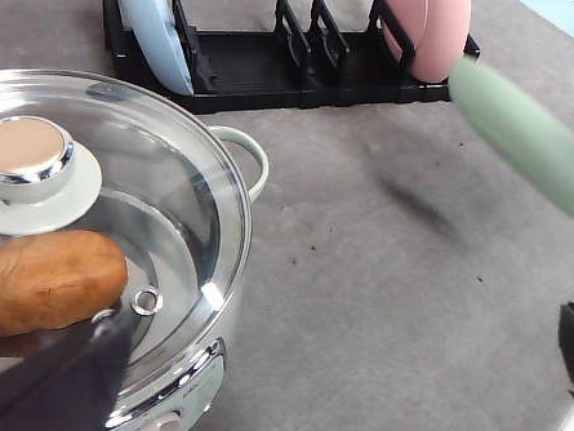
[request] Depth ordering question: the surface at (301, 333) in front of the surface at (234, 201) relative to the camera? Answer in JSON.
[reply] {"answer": false}
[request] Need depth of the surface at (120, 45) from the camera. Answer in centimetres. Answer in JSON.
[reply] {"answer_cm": 55.8}
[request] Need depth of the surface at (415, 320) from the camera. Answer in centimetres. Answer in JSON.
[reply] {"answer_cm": 51.7}
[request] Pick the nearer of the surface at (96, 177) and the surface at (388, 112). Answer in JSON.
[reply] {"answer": "surface at (96, 177)"}
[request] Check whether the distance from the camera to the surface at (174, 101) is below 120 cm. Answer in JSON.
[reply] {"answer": true}
